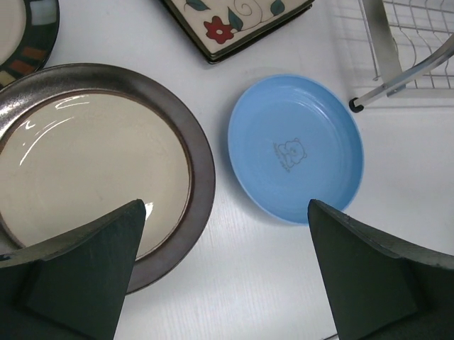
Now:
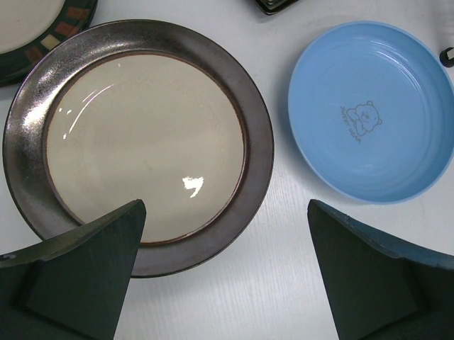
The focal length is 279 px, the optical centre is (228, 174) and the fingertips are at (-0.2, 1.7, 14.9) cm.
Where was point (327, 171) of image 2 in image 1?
[262, 198]
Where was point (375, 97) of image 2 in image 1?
[301, 135]
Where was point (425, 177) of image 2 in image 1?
[341, 202]
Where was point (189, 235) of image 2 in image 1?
[138, 259]
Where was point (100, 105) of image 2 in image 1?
[53, 138]
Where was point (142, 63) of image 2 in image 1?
[96, 101]
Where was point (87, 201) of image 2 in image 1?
[34, 229]
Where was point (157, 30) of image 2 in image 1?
[111, 73]
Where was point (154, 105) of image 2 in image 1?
[107, 139]
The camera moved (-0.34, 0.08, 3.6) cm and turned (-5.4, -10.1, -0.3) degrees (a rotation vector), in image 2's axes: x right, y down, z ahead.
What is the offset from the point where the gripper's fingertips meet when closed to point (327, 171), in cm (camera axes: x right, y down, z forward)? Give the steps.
In image 1: (262, 198)
Lens distortion: small
Without the rotation = (262, 198) rotated by (5.4, 10.1, 0.3) degrees = (313, 172)
Parallax in x = 313 − 327 = -14 px
Pixels from centre = 313 − 228 = 85 px
Depth = (focal length × move right − pixels from centre × move ahead) ÷ parallax = (279 × (-0.34) − 85 × 3.6) ÷ (-14) = (-94.86 − 306) ÷ (-14) = -400.86 ÷ (-14) = 28.6 cm
Right of the camera = (x − centre x) × depth ÷ focal length = (327 − 228) × 28.6 ÷ 279 = 10.1 cm
Down from the camera = (y − centre y) × depth ÷ focal length = (171 − 174) × 28.6 ÷ 279 = -0.3 cm
Offset = (right, down, depth) − fingertips = (10.1, -0.3, 28.6) − (-0.2, 1.7, 14.9) = (10.3, -2.0, 13.7) cm
Between the fingers? no
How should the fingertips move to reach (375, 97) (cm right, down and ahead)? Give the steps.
In image 1: (301, 135)
Lens distortion: small, but the shift is too small to rely on once the turn is undone
Depth ≈ 31.8 cm
Right of the camera ≈ 16.9 cm
Down from the camera ≈ -8.9 cm
Offset = (right, down, depth) − fingertips = (16.9, -8.9, 31.8) − (-0.2, 1.7, 14.9) = (17.1, -10.6, 16.9) cm
Between the fingers? no
